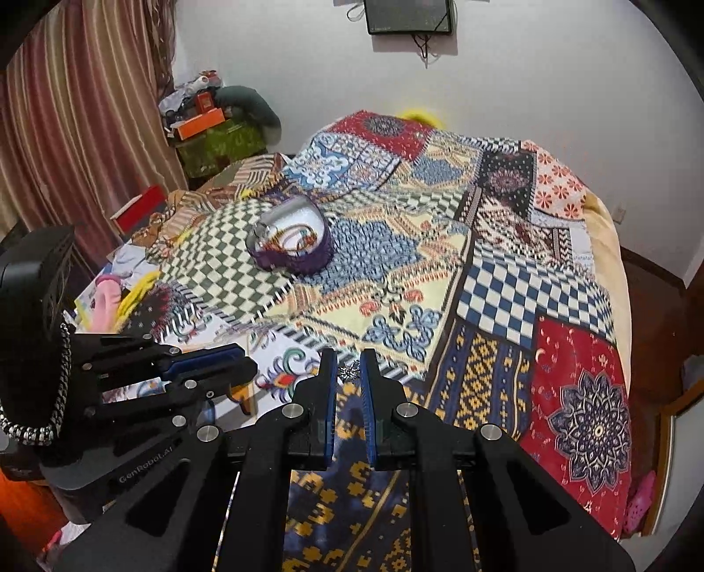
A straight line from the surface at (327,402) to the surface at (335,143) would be 60.4 cm long.
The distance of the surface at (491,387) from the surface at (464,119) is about 134.6 cm.
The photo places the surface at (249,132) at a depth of 144.8 cm.
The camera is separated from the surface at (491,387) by 17.8 cm.
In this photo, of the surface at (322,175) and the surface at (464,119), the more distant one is the surface at (464,119).
